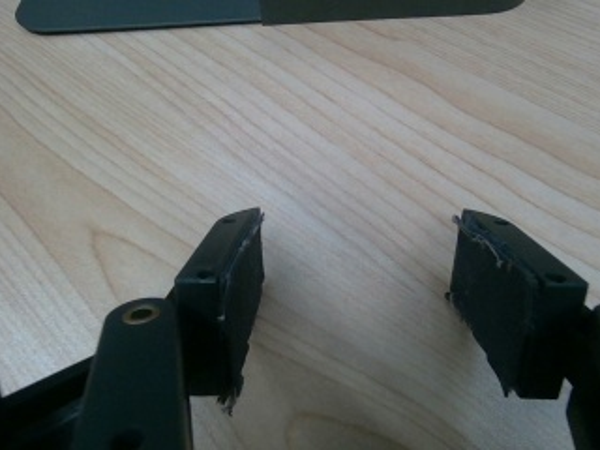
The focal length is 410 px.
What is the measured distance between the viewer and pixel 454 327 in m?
0.101

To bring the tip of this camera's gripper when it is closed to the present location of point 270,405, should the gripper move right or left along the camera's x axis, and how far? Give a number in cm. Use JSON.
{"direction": "left", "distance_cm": 2.1}

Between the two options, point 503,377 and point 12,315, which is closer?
point 503,377

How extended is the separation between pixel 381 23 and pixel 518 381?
0.485 ft

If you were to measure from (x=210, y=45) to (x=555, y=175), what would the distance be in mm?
133

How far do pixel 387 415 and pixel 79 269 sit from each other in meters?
0.089

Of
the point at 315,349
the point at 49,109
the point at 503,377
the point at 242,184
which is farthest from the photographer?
the point at 49,109

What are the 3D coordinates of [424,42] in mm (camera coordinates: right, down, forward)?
(49, -72, 158)

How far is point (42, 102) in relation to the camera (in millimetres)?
149

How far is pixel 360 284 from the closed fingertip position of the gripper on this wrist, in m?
0.010

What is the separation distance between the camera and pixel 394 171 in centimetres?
12.7

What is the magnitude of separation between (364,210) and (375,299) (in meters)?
0.027

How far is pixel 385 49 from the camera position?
0.156 meters

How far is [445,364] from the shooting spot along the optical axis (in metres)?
0.097

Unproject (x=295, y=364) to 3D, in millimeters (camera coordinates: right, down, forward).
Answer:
(-1, 34, 99)

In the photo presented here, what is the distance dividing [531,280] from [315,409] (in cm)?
5.7

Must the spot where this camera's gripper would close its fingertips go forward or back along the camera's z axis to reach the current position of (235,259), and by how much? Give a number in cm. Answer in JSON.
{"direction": "back", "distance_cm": 3.6}

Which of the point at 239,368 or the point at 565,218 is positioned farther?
the point at 565,218

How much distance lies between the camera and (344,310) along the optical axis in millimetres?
105

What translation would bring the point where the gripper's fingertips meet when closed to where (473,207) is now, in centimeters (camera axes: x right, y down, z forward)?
(3.8, -1.2, 0.7)

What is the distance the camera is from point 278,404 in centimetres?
9.5

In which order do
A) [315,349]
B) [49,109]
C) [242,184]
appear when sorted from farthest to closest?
[49,109]
[242,184]
[315,349]

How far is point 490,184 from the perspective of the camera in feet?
0.403

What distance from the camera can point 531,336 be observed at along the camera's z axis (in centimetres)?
6.2

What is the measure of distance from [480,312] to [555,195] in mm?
65

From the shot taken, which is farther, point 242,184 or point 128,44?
point 128,44

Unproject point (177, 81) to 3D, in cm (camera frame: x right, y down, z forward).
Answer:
(-4.5, -5.3, 15.2)
